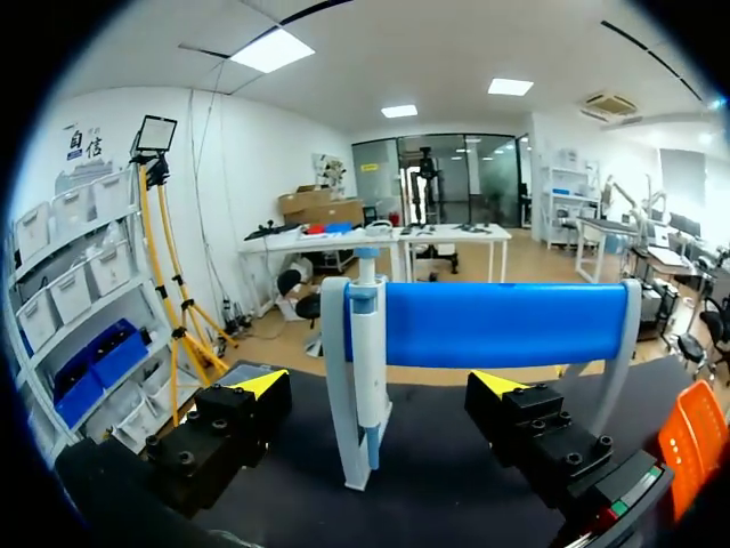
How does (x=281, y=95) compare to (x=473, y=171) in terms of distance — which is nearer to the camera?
(x=281, y=95)

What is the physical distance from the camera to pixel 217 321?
2.040 metres

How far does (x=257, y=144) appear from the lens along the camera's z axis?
2.410 meters

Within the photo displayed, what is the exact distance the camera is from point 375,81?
8.008 feet

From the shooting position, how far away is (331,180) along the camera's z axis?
4.315 metres

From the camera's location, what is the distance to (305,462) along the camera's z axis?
0.929 feet

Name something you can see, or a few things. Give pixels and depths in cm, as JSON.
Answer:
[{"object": "pipette", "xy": [368, 343], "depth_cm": 16.7}, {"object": "blue stand", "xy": [503, 323], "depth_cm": 16.7}]

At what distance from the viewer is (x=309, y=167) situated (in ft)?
11.891

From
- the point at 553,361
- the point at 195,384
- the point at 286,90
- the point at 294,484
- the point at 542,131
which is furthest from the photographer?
the point at 542,131

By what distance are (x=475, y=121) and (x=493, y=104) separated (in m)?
1.211

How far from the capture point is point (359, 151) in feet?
17.442

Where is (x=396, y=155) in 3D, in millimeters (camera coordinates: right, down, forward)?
(443, -3068, 5124)

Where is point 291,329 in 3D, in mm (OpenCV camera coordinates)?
(-787, 396, 2098)

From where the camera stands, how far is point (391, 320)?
19.2 cm

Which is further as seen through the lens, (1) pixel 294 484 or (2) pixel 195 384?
(2) pixel 195 384

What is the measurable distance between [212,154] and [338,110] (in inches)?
100.15

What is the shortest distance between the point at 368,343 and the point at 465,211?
5.700 metres

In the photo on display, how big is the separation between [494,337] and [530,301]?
0.131ft
